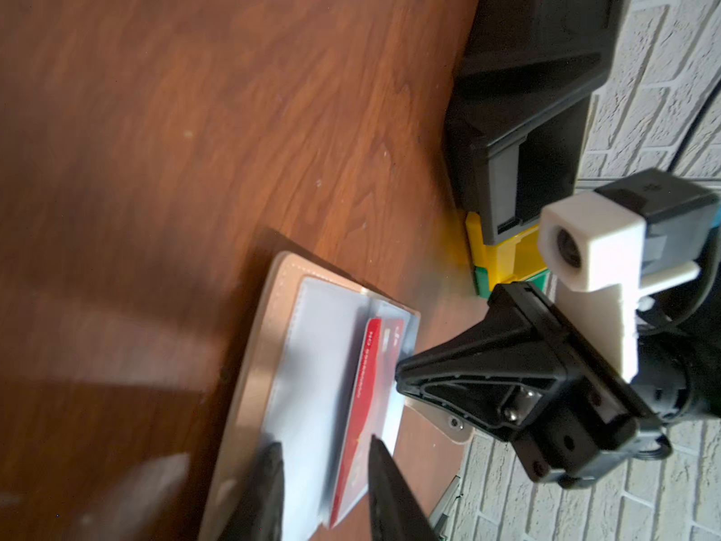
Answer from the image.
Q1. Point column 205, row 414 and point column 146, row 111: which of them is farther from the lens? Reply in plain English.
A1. Probably point column 205, row 414.

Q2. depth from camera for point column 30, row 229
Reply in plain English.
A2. Its depth is about 4.4 cm.

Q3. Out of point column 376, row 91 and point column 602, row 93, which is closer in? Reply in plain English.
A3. Point column 376, row 91 is nearer the lens.

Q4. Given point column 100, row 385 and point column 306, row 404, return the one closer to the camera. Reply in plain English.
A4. Point column 100, row 385 is in front.

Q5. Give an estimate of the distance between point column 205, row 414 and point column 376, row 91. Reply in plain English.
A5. They're about 13.0 cm apart.

